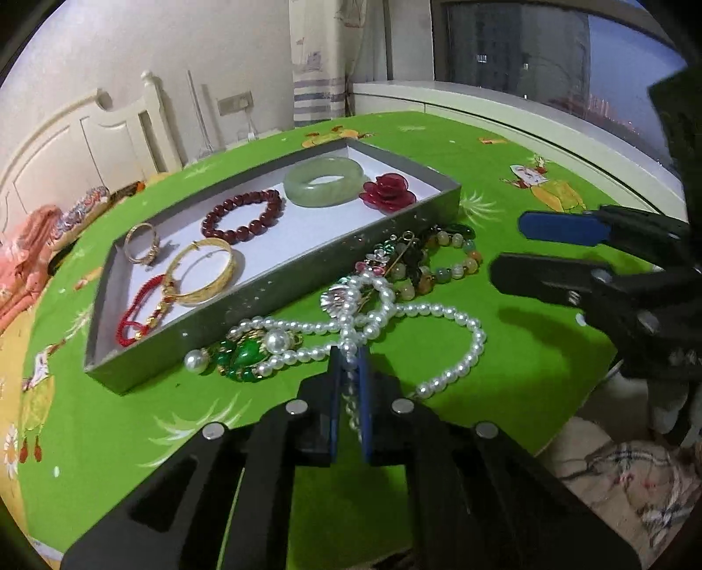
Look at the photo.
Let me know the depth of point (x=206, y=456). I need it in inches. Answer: 2.1 in or so.
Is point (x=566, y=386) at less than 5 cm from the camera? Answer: No
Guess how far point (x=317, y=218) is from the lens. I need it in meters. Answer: Estimated at 0.218 m.
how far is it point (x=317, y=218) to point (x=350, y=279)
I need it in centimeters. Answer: About 9.3 cm, straight-line.
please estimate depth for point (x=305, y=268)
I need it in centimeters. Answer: Looks like 14.6 cm.
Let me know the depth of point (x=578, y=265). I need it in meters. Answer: Roughly 0.072 m.
